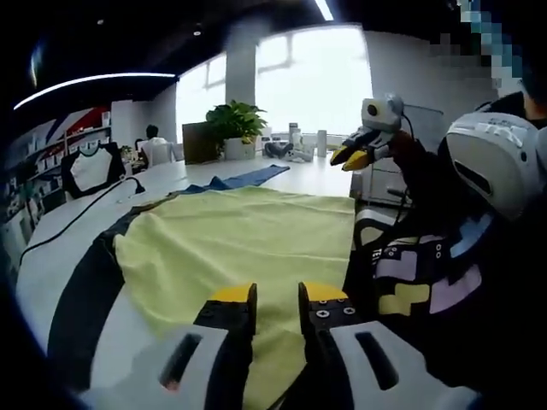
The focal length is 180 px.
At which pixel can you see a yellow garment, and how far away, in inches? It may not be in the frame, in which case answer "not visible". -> x=239, y=239, 9.2 in
